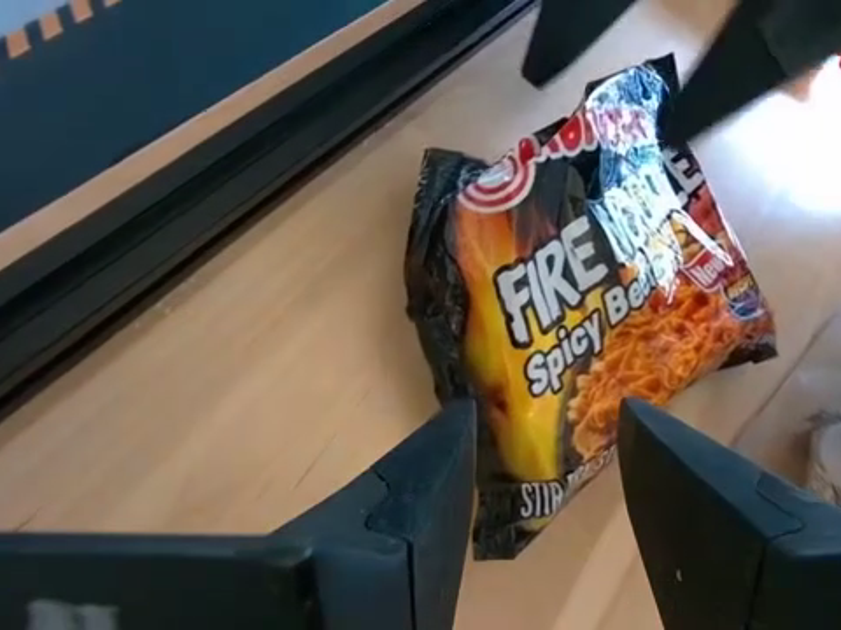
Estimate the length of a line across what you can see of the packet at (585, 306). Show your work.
True size ≈ 10.8 cm
Edges: (431, 365), (739, 249)
Apparent size = √((739 - 431)² + (365 - 249)²) = 329 px
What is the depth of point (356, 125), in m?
0.18
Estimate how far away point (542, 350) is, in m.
0.15
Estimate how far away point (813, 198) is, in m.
0.30
